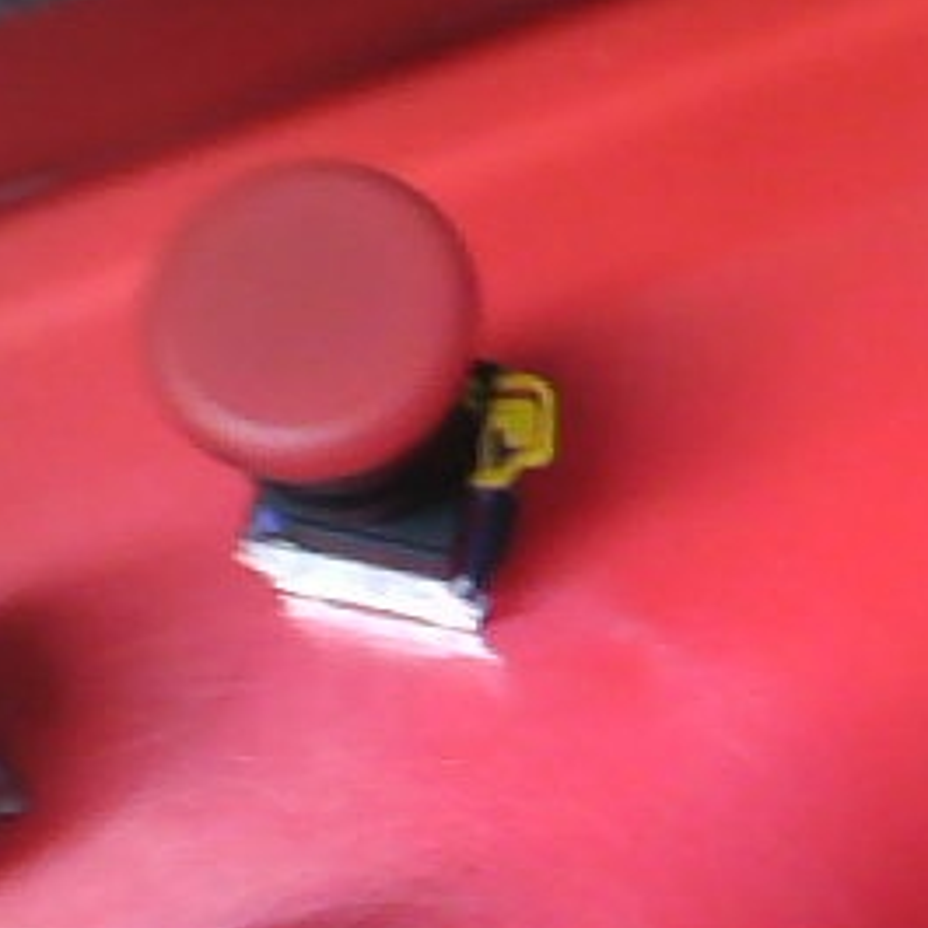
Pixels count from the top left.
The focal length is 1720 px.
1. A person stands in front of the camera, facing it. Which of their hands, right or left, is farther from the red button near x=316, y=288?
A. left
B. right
A.
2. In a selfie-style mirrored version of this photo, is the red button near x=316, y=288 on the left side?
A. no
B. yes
A.
